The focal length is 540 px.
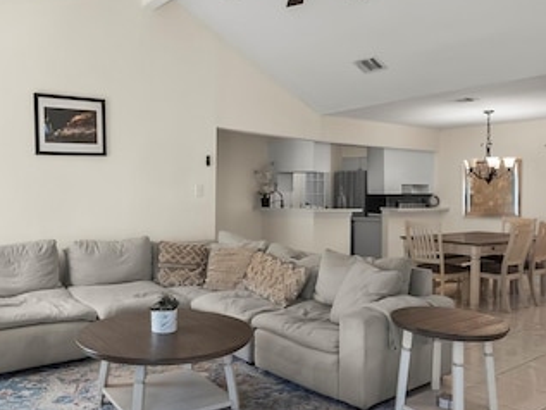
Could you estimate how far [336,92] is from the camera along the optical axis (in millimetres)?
6136

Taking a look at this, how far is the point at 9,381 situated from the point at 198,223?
8.65 ft

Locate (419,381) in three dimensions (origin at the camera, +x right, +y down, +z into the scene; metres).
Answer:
(0.90, 1.08, 3.19)

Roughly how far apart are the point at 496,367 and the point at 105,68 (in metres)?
4.16

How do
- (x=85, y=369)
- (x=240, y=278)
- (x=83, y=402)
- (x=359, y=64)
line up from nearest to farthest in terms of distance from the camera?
(x=83, y=402)
(x=85, y=369)
(x=240, y=278)
(x=359, y=64)

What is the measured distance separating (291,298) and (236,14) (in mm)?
2884

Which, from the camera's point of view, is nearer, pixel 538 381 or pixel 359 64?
pixel 538 381

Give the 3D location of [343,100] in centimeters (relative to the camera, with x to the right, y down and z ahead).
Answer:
(81, -117, 631)

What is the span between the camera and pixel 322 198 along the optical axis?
26.2 feet

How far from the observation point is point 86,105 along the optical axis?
495cm

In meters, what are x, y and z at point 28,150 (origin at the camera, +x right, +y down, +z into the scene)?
(-2.08, -0.45, 4.65)

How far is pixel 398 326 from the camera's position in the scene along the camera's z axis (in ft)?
9.00

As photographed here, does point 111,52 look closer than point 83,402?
No

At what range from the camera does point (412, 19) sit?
4495 mm

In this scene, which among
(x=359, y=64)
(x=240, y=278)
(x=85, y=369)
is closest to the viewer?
(x=85, y=369)

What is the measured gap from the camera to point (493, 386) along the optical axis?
2.65 metres

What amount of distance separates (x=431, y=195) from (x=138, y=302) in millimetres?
5935

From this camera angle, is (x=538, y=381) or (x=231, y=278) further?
(x=231, y=278)

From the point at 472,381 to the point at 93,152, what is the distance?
3709mm

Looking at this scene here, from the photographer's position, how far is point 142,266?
15.9 ft

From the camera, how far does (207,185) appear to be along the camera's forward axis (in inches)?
226

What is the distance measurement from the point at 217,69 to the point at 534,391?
4264 mm

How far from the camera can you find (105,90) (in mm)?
5068
